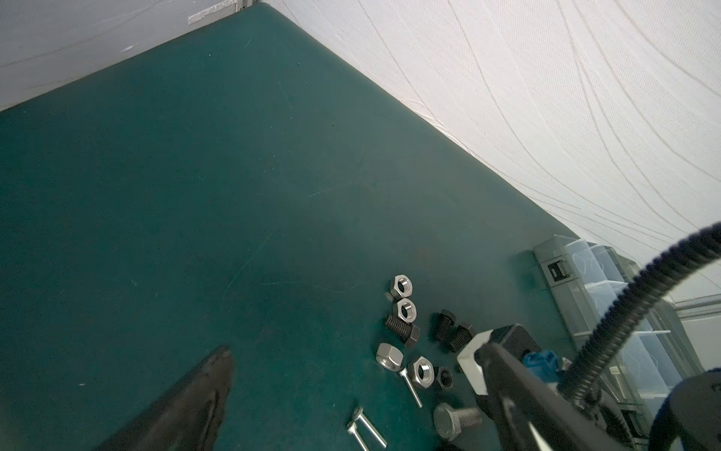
Toward which side edge of the image should the long thin screw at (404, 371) be moved to line up with the gripper? Answer in JSON.
Answer:
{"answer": "left"}
If the gripper's fingertips can go 10 centimeters, is the silver bolt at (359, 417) close enough to reach in a straight line? Answer in JSON.
Answer:
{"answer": false}
